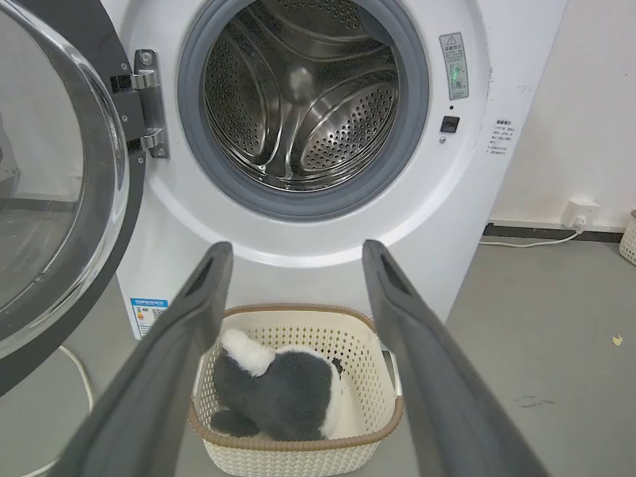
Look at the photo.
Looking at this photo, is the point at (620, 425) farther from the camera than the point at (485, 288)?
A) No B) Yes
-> A
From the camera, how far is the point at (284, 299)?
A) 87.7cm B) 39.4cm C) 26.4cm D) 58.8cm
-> D
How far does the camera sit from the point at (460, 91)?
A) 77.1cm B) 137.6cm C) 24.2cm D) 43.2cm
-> D
